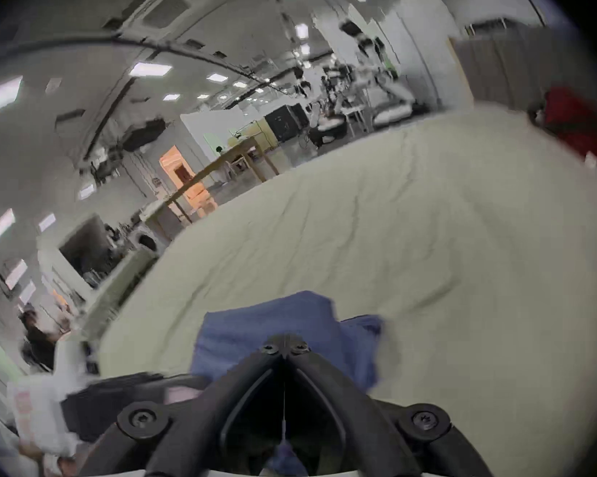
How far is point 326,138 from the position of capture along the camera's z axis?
10.985ft

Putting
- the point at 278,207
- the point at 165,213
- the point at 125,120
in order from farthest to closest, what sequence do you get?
the point at 125,120 → the point at 165,213 → the point at 278,207

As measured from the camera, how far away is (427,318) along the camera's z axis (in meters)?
0.170

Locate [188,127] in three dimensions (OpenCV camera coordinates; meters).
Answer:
(-3.642, -3.833, 5.651)

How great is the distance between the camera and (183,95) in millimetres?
6453

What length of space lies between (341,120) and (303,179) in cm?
315.3

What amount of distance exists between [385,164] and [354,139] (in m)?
2.772

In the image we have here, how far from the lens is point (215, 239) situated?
71.9cm

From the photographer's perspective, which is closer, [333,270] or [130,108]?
[333,270]

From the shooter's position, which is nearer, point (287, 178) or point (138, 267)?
point (287, 178)

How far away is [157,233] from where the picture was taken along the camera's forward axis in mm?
2313

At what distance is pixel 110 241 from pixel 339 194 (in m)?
6.568

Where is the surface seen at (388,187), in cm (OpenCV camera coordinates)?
(19.1, -10.9, 40.5)

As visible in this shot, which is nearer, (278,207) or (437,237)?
(437,237)

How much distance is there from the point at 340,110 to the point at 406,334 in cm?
498.7

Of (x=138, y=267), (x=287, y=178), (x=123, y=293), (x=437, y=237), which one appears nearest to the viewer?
(x=437, y=237)

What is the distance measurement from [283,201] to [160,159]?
27.044 ft

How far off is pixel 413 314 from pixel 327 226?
247mm

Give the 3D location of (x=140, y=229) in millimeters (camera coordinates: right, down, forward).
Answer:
(-2140, -154, 2241)

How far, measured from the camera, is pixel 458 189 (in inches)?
11.22

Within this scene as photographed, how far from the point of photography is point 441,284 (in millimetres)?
187

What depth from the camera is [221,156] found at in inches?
67.17

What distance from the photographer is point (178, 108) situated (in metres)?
6.791
